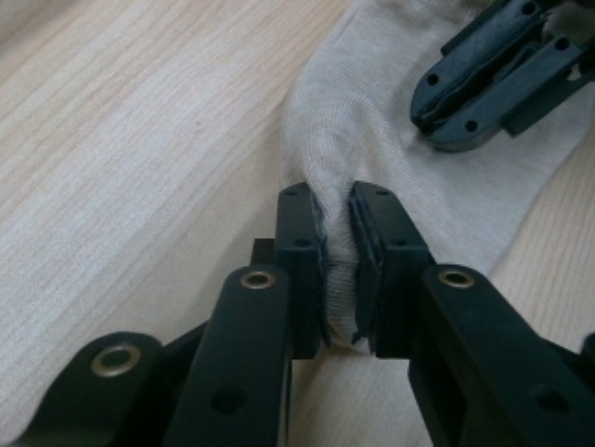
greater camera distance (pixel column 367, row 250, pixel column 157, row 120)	pixel column 157, row 120
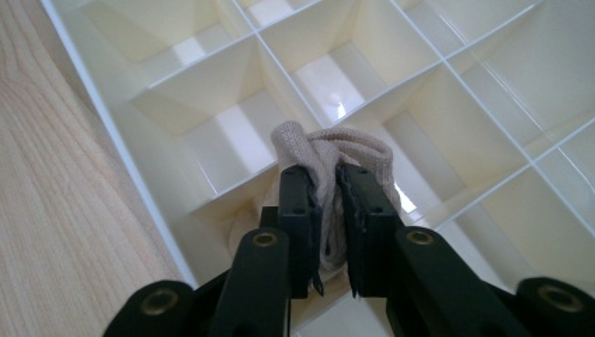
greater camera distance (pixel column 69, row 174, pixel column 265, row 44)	pixel column 69, row 174
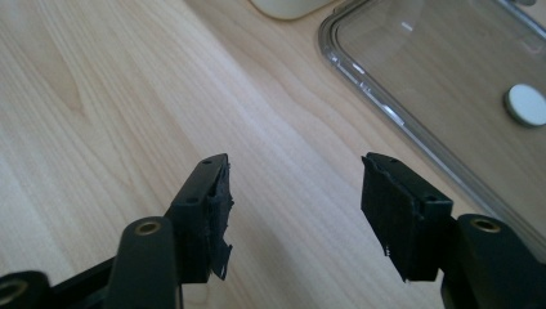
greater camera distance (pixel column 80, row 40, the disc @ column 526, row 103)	the disc @ column 526, row 103
